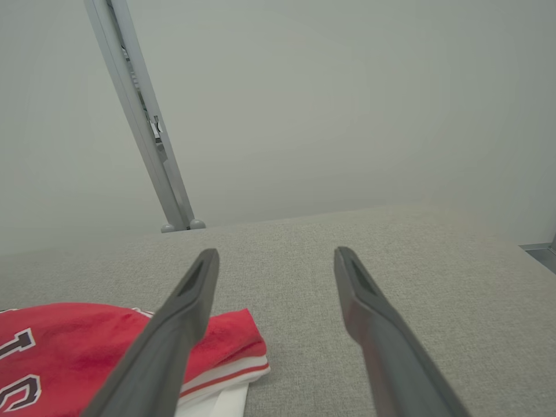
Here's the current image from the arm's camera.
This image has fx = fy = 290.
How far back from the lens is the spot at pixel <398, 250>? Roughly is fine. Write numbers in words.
Three hundred twenty-eight millimetres.
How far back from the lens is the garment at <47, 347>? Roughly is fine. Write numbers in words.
One hundred seventy-four millimetres.
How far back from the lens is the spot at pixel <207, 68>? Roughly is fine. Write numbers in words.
Five hundred ninety millimetres.
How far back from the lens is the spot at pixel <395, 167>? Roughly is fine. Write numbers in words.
Six hundred seventy-three millimetres.
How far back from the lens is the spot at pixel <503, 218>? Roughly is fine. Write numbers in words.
Seven hundred twenty-four millimetres.
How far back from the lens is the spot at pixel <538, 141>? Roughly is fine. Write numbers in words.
Six hundred thirty-one millimetres.
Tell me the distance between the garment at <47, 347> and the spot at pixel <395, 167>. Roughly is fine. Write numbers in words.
Six hundred seventy-eight millimetres.
